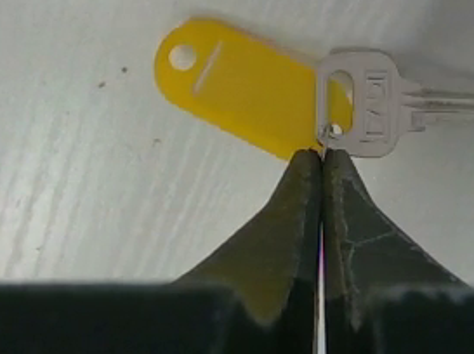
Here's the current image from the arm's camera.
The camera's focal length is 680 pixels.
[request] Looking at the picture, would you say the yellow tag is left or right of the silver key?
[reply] left
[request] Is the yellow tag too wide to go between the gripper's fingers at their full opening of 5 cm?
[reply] No.
